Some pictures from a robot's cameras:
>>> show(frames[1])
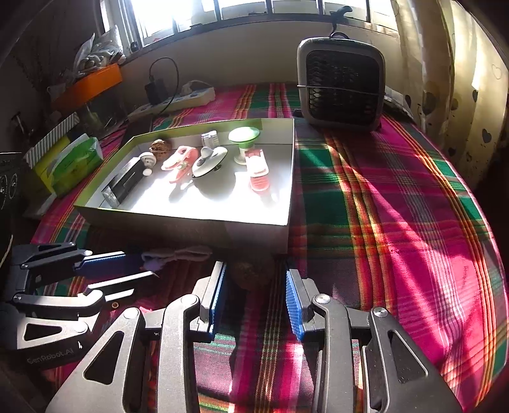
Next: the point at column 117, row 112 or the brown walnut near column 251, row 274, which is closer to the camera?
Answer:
The brown walnut near column 251, row 274.
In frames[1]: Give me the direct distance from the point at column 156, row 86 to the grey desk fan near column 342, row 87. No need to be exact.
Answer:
17 inches.
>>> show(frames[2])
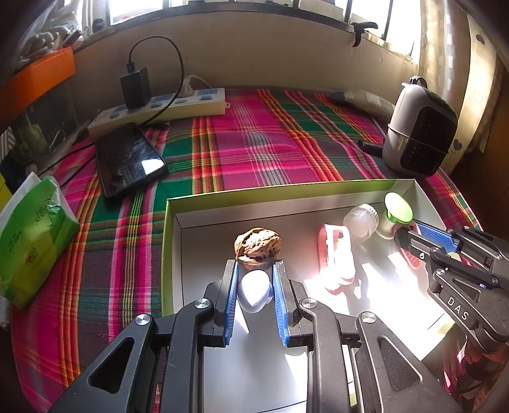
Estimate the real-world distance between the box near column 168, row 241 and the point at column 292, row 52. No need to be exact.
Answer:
18 inches.
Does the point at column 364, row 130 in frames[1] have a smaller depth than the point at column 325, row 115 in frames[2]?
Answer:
Yes.
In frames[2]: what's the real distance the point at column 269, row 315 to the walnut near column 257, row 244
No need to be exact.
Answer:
2 inches.
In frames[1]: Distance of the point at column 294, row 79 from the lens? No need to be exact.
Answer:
18 inches.
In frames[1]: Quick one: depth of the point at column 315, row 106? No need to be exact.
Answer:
9 inches.
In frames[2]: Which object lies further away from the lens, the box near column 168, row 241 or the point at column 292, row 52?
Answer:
The point at column 292, row 52.
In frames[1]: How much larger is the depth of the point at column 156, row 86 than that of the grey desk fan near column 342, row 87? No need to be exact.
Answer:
7 inches.
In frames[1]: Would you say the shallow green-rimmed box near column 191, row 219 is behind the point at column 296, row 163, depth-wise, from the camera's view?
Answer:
No.
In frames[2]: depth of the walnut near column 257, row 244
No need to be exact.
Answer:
5 inches.
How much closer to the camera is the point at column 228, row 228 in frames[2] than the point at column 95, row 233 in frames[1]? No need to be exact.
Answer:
1 inch.
